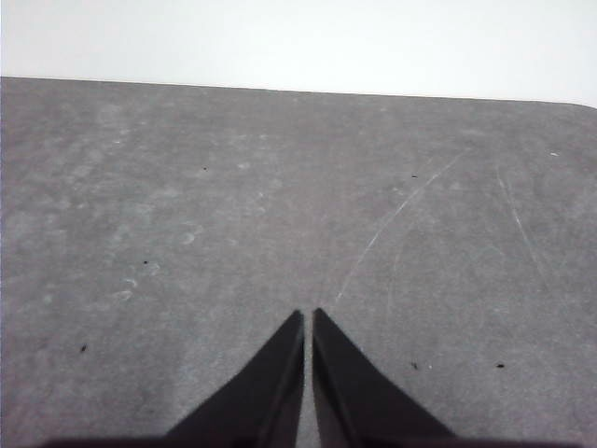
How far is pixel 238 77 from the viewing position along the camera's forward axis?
0.677 m

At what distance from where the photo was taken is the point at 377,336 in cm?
27.2

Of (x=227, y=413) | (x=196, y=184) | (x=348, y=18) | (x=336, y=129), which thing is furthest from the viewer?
(x=348, y=18)

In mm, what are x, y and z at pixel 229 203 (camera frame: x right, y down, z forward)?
(-72, -18, 395)

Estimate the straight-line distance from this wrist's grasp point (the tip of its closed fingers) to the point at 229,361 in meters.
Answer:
0.144

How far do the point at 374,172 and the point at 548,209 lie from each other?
0.587 feet

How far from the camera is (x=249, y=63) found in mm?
664

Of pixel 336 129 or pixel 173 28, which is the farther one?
pixel 173 28

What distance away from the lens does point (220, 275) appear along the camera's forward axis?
1.019ft

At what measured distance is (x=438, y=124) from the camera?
61.4 centimetres

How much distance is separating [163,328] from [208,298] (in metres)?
0.036

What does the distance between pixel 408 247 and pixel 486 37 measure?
0.466m

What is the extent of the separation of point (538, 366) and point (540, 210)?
211 millimetres

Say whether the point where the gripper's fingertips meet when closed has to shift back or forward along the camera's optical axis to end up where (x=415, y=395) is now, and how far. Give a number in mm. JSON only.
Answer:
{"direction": "forward", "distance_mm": 115}

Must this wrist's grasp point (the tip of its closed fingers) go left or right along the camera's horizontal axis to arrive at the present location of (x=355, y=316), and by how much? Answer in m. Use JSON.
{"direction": "right", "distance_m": 0.033}

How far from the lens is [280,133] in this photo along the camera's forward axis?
1.786 ft

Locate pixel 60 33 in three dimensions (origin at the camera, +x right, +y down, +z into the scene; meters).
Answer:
(-0.369, -0.285, 0.633)

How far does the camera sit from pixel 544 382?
0.251 meters

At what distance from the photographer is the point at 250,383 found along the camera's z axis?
0.082m

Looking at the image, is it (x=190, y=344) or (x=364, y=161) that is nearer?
(x=190, y=344)

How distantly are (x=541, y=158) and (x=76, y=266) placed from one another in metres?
0.529

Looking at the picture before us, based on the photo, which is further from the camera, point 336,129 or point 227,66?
point 227,66

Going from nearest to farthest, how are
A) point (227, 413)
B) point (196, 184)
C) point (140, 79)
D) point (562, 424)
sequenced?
point (227, 413) < point (562, 424) < point (196, 184) < point (140, 79)

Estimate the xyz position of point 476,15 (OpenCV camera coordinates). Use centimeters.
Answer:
(25.4, -31.0, 63.1)

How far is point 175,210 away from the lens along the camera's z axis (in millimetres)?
379

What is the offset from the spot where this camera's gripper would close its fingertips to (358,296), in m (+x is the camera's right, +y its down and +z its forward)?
(0.037, 0.023, 0.179)

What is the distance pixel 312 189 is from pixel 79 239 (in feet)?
0.704
